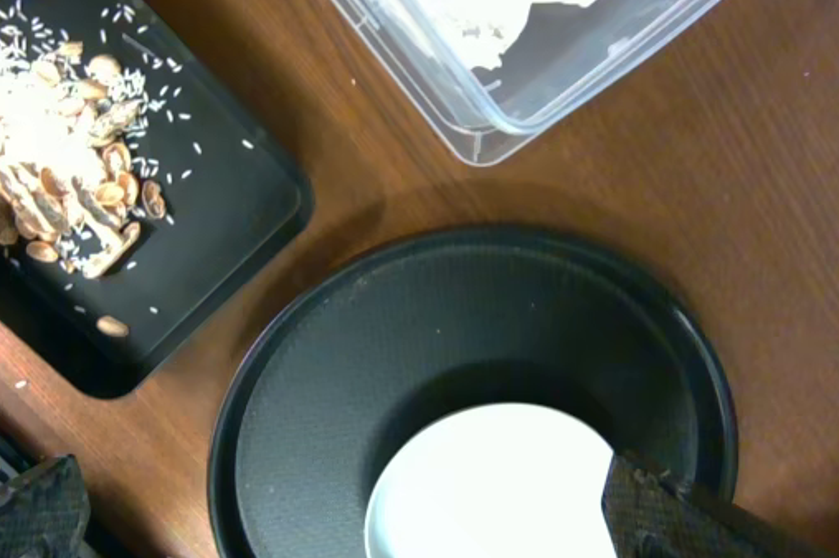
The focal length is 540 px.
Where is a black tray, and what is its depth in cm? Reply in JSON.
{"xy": [497, 314], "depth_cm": 35.9}
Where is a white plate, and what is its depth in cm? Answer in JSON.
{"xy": [486, 519], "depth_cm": 38.4}
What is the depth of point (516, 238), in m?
0.341
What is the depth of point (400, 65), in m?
0.323
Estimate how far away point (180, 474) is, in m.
0.375
